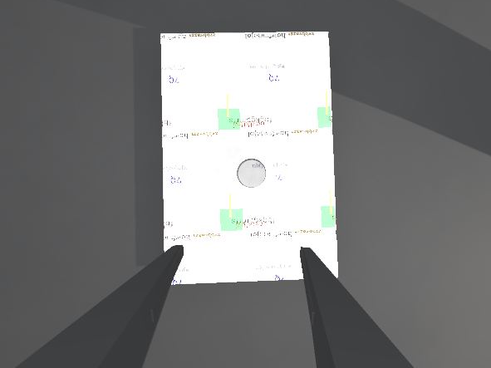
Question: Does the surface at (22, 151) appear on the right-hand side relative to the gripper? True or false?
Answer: False.

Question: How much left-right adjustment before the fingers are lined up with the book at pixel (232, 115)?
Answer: Left by 2.2cm.

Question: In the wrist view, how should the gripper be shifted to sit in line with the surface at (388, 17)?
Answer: Right by 13.3cm; up by 11.7cm.

